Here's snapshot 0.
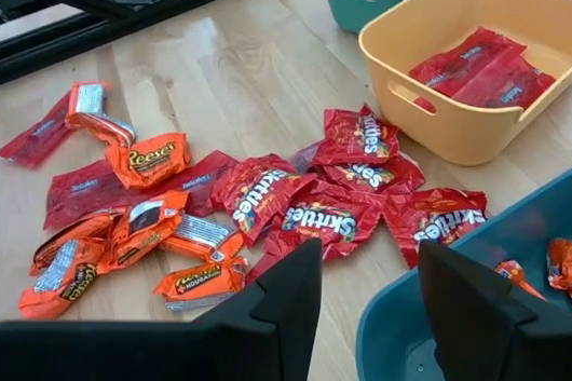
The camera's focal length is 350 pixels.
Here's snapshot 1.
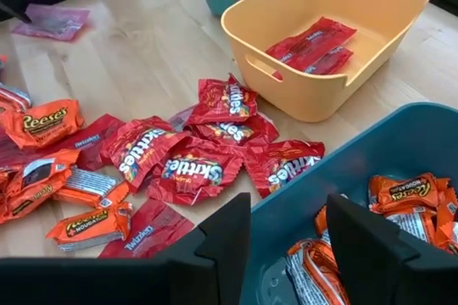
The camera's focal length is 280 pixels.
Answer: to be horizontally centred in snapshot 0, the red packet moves right.
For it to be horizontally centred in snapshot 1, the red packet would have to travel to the right.
